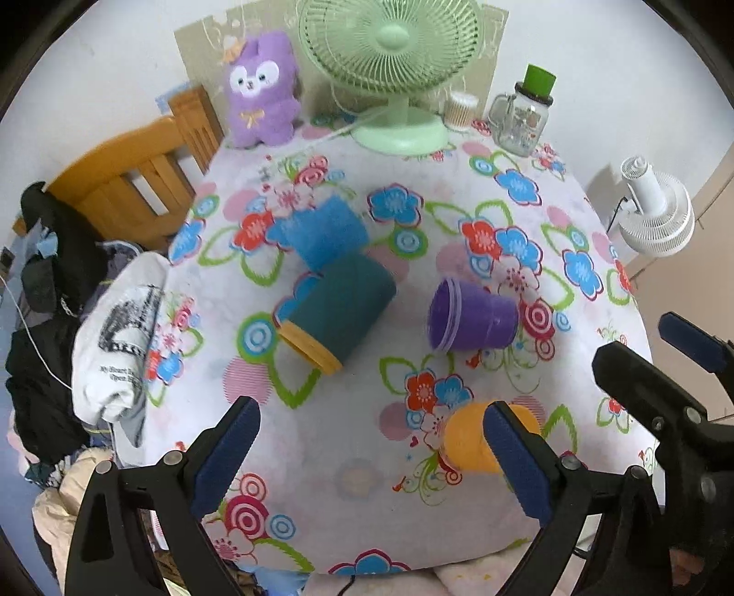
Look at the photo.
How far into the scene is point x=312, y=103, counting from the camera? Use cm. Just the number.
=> 43.4
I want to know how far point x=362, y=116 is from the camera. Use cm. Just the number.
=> 41.7
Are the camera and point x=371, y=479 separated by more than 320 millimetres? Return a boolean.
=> false
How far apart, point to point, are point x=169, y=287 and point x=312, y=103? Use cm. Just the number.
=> 43.6
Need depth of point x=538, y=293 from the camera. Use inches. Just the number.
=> 12.1
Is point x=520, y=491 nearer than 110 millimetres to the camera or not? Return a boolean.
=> true
